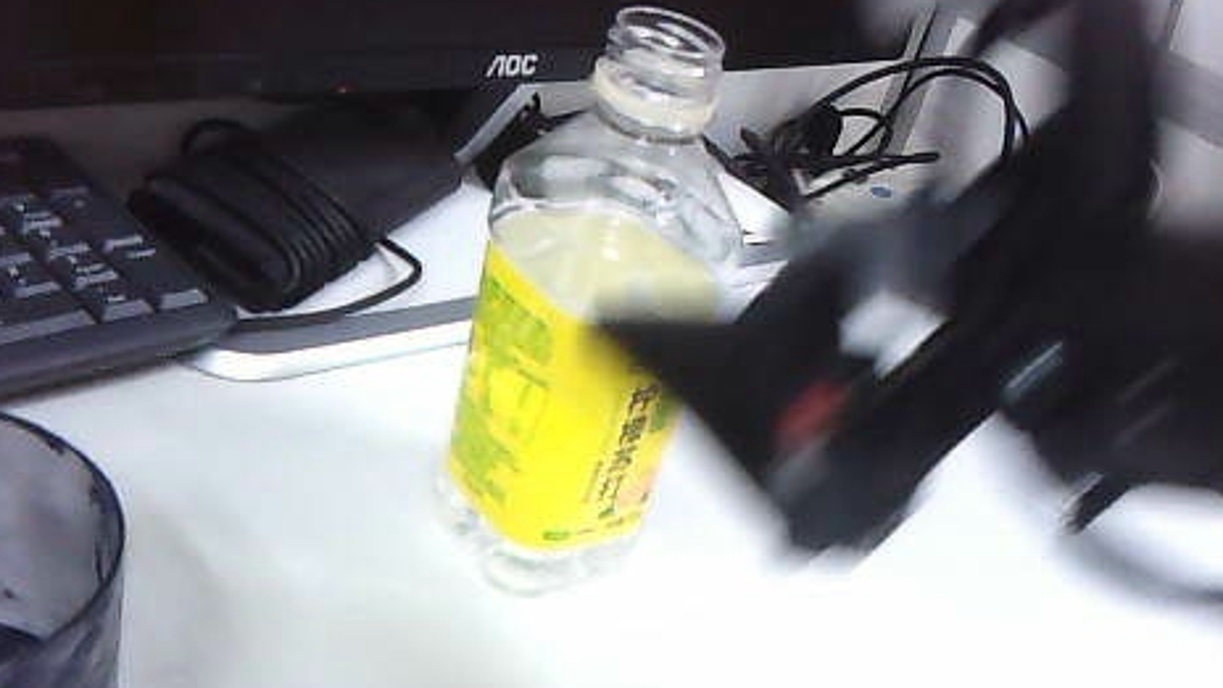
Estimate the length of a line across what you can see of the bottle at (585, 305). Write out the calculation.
Actual span ≈ 17.2 cm
Opposite edges: (490, 579), (687, 17)
Apparent span = √((687 − 490)² + (579 − 17)²) = 596 px
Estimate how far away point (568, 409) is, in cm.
32.3
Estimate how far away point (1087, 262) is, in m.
0.22
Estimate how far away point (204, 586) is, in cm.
33.5
